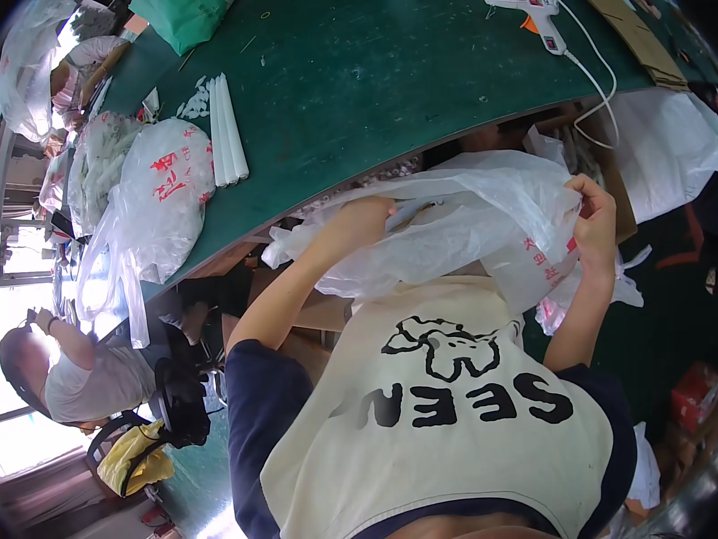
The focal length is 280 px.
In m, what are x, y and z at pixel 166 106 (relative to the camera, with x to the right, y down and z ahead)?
(-0.429, -0.368, 0.425)

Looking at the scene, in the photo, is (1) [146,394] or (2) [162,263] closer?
(2) [162,263]

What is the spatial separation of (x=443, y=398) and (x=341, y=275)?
22.0 cm

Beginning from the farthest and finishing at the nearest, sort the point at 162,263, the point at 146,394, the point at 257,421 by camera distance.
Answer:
the point at 146,394 → the point at 162,263 → the point at 257,421

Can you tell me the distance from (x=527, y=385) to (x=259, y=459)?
0.23 meters

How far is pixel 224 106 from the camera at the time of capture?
0.37m

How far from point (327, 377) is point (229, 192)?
30.0cm

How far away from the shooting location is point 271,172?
1.163 feet

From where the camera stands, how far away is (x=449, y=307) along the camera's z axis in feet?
1.39

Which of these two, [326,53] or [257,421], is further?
[326,53]

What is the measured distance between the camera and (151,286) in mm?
426

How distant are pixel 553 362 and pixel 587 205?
22.1cm

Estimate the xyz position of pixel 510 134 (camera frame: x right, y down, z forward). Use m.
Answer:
(0.422, -0.376, 0.617)

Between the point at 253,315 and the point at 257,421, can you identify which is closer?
the point at 257,421

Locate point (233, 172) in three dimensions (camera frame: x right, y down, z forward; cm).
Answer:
(-18.1, -14.1, 35.3)

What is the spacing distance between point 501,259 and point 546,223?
158mm

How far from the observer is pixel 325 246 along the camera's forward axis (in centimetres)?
31.8

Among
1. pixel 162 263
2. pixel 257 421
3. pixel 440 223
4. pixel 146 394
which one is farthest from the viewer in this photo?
pixel 146 394

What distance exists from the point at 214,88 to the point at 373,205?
0.38 metres

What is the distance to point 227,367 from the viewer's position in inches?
11.24

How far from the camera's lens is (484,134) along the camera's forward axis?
2.326ft

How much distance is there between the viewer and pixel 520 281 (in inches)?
12.92

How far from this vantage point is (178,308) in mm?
1102
